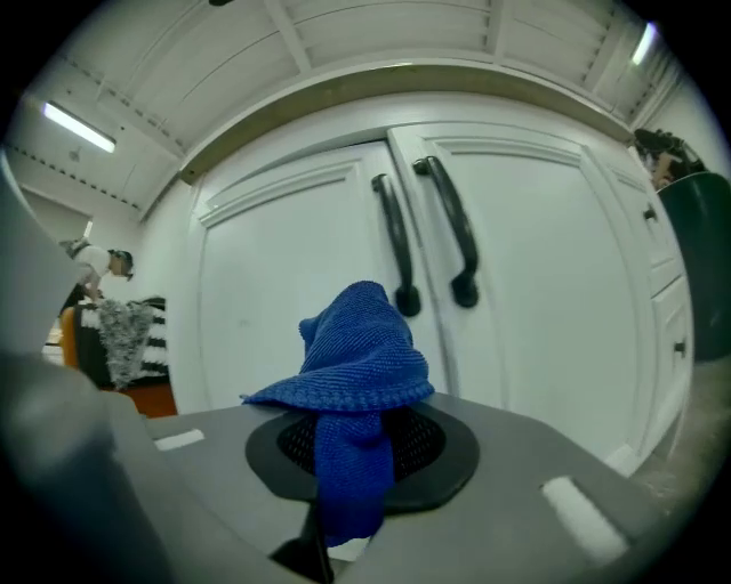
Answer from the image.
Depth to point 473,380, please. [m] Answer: Estimated at 0.092 m.
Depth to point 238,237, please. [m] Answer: Estimated at 0.154 m.
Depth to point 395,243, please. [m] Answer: Estimated at 0.096 m.
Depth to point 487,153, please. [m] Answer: Estimated at 0.115 m.
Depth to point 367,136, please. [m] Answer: Estimated at 0.141 m.
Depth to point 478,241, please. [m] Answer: Estimated at 0.103 m.
